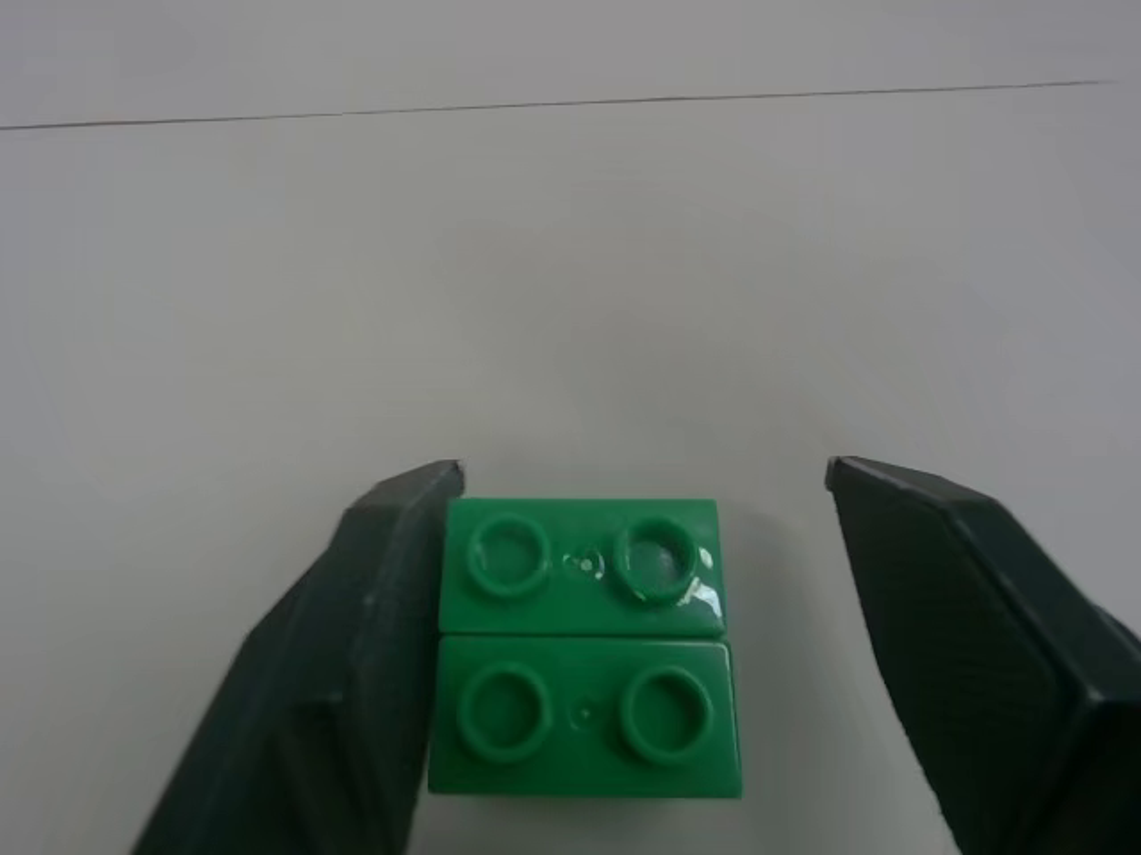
How far away from the viewer does the green cube at (541, 716) sit, in inches? Reply in plain English.
Its depth is about 3.1 in.
In the real world, how wide is the green cube at (541, 716), in inches? Reply in plain English.
Approximately 0.7 in.
How much does the green cube at (541, 716) measure along its longest side, in inches? Reply in plain English.
Maybe 1.3 in.
